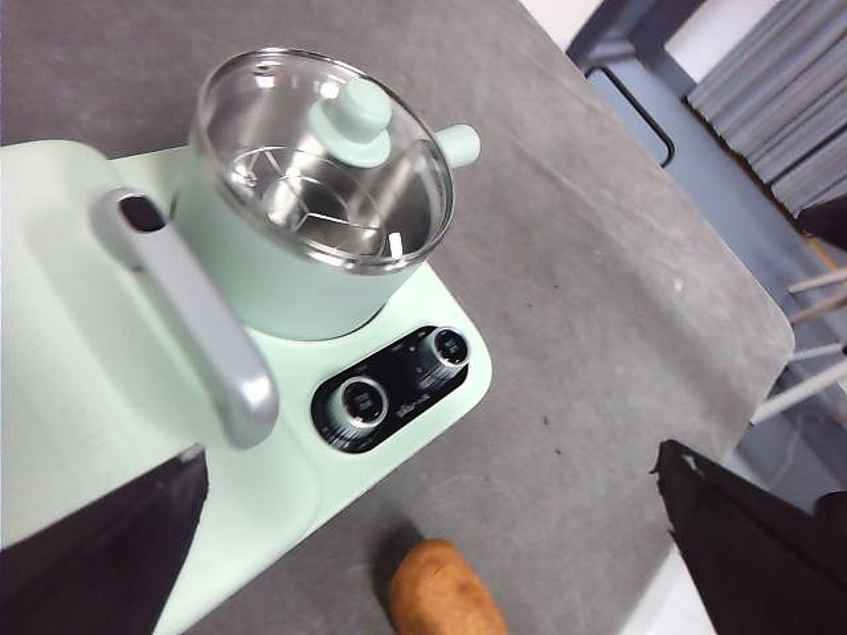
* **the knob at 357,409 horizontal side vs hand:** left
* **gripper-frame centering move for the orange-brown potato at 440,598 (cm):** 0.3 right, 20.6 down
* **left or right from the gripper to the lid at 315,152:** left
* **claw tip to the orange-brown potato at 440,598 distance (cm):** 26.5
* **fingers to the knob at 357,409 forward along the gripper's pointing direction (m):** 0.208
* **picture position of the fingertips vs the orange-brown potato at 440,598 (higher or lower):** higher
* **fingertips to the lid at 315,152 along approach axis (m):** 0.259
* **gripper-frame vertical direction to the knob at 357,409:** down
